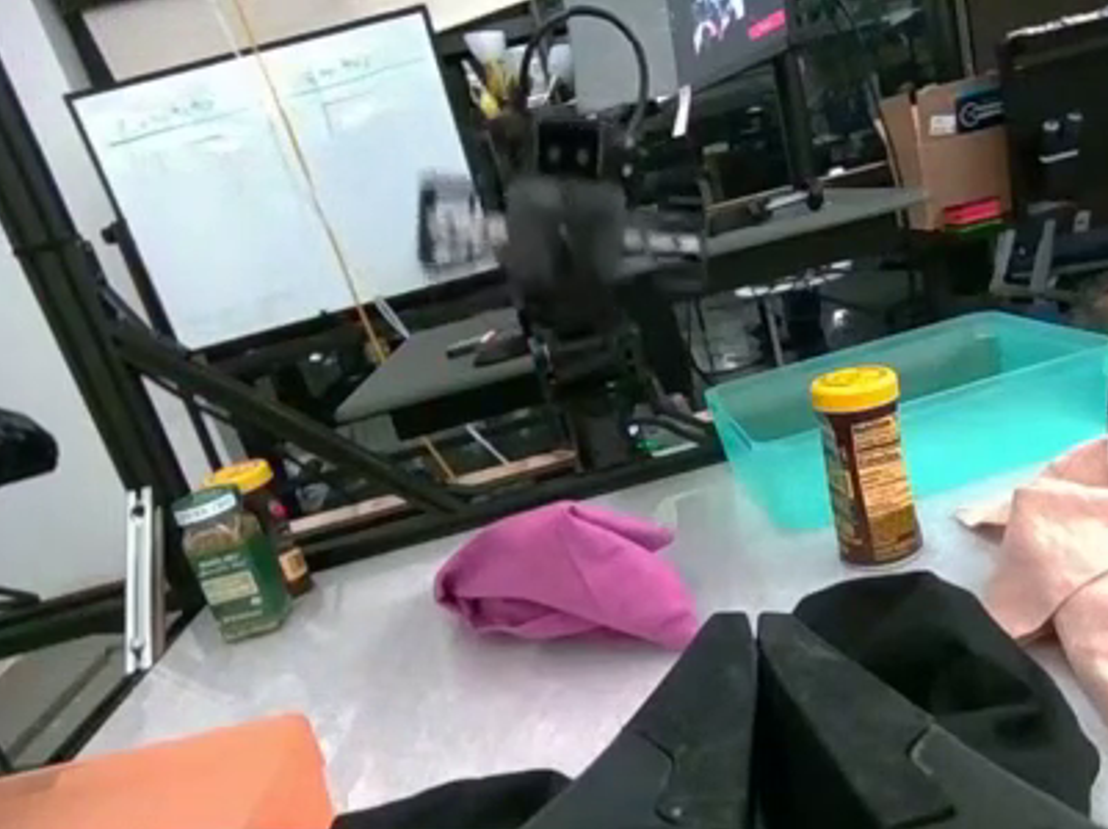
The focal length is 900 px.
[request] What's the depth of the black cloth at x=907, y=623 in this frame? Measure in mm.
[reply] 341 millimeters
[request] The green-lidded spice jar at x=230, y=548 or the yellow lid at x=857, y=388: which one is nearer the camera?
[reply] the yellow lid
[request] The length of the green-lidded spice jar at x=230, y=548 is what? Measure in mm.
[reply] 111 millimeters
